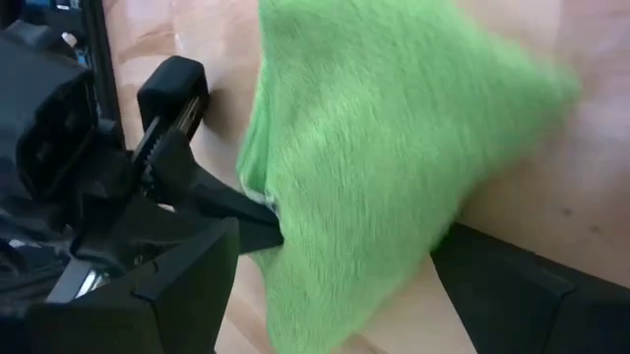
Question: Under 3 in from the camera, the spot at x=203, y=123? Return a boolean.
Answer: False

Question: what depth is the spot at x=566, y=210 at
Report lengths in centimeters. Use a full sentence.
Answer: The depth of the spot at x=566, y=210 is 7.3 cm.

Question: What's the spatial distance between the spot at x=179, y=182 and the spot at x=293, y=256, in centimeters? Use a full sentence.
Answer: Measured point to point, the spot at x=179, y=182 and the spot at x=293, y=256 are 6.5 cm apart.

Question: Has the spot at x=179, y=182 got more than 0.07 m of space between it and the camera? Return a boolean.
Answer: True

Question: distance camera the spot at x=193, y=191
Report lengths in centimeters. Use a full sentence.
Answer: In camera coordinates, the spot at x=193, y=191 has a depth of 14.9 cm.

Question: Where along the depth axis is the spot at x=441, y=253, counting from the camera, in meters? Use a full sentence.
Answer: In camera coordinates, the spot at x=441, y=253 has a depth of 0.100 m.

